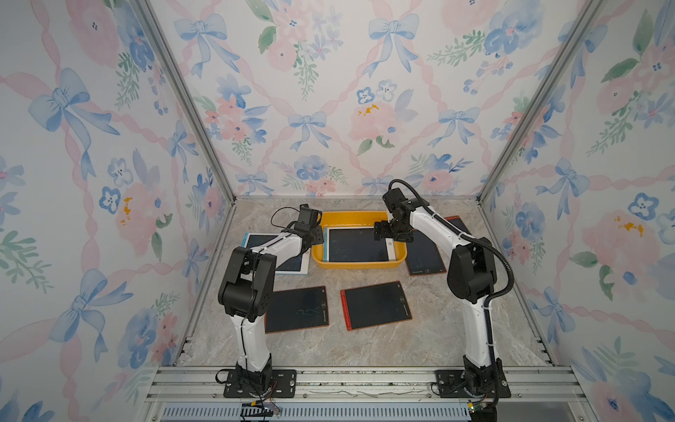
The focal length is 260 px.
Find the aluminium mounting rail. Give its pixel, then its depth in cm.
(316, 385), 76.9 cm
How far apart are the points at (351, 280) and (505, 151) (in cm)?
80.0
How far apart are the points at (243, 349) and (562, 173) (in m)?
1.037
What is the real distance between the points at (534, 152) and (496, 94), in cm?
25.3
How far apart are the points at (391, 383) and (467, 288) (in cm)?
39.9
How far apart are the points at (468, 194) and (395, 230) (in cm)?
61.5
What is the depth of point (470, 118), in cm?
96.9
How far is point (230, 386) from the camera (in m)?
0.747
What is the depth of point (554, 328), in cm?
84.4
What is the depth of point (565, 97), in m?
0.814
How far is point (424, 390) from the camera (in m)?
0.751
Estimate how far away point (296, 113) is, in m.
0.957
